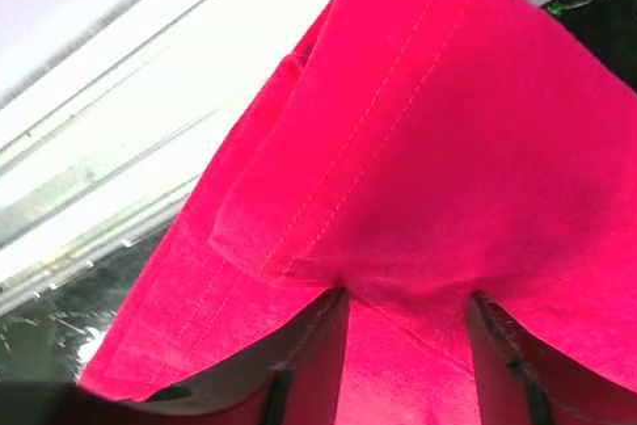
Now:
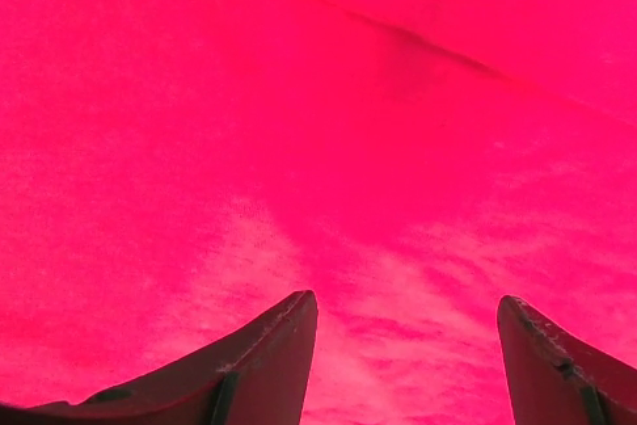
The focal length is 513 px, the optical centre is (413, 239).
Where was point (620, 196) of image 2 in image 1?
out of view
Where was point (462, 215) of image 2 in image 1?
out of view
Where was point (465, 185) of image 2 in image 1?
out of view
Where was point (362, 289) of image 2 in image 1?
out of view
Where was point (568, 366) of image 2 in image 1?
on the gripper
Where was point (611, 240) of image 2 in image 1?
out of view
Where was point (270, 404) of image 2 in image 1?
on the gripper
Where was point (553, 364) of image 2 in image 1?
on the gripper
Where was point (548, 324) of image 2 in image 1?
on the gripper
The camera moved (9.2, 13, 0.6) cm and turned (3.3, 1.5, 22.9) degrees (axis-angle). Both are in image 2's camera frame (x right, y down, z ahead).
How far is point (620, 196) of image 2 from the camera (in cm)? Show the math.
Match in image 1: out of view, so can't triangulate
Depth by eye ≈ 21.3 cm
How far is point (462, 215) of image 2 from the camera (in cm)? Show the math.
Match in image 1: out of view, so can't triangulate
Depth by eye ≈ 20.8 cm
